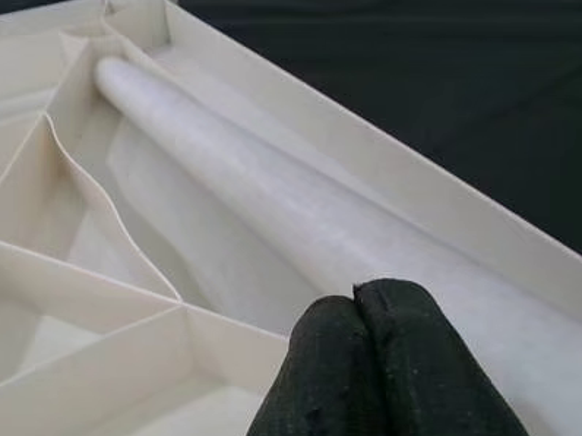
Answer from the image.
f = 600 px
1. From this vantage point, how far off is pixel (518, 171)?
About 32.9 centimetres from the camera.
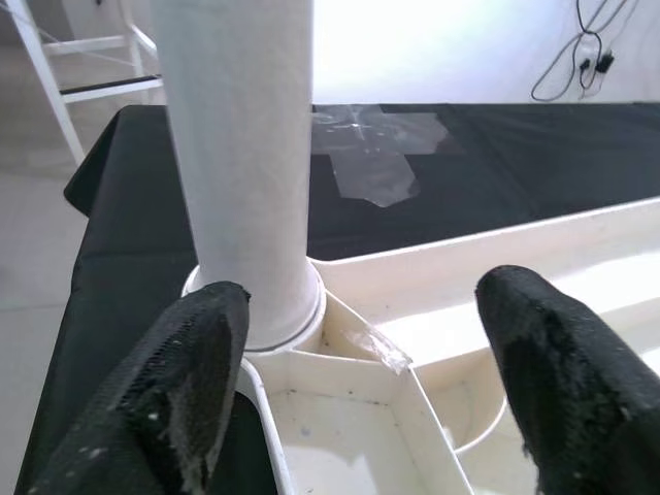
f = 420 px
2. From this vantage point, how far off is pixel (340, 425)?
About 17.9 centimetres from the camera.
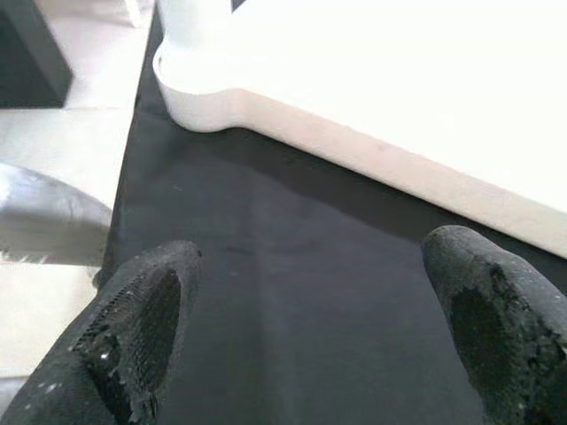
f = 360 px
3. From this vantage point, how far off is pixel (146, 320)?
About 6.9 centimetres from the camera.
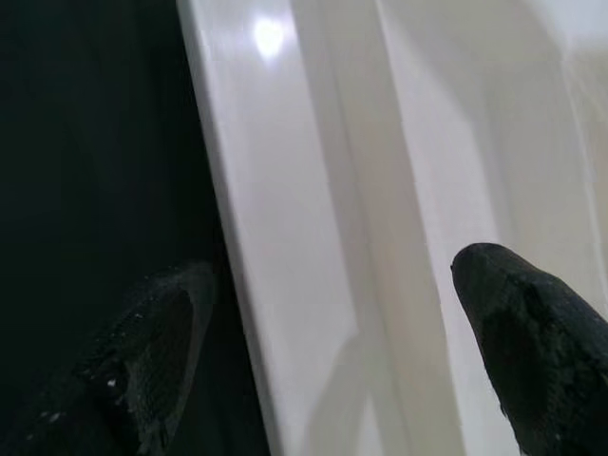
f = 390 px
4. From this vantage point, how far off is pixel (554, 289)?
About 6.8 centimetres from the camera.
